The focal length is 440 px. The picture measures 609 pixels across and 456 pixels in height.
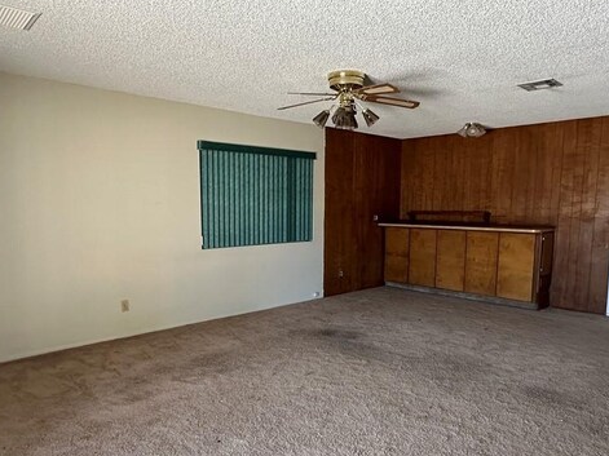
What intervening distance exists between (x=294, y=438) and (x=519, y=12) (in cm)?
255

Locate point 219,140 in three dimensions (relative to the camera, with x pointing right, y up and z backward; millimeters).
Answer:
(-914, 932, -4800)

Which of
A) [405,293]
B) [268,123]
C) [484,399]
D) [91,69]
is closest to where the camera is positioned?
[484,399]

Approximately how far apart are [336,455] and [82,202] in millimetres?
3033

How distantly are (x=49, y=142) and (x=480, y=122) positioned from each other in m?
4.72

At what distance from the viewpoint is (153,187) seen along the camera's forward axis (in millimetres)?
4331

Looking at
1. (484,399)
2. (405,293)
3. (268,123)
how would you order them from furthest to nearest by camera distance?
(405,293), (268,123), (484,399)

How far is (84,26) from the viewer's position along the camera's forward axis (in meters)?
2.61

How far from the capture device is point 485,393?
2926 millimetres

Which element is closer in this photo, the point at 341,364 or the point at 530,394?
the point at 530,394

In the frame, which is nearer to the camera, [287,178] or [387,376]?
[387,376]

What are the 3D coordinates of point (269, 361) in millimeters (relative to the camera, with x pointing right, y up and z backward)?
(-281, -1072, -3514)

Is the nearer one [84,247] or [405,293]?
[84,247]

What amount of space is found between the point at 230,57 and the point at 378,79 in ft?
3.90

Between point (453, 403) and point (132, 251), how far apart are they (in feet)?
10.1

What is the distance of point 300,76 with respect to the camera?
3.59 m

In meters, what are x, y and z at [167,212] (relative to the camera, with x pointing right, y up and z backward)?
(-1.37, 0.15, -4.43)

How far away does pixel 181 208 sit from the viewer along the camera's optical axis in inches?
179

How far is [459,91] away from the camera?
4.04m

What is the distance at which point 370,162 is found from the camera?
21.6ft

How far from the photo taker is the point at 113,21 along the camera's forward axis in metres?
2.54

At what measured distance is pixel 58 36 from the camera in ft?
9.07

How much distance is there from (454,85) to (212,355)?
10.0 feet
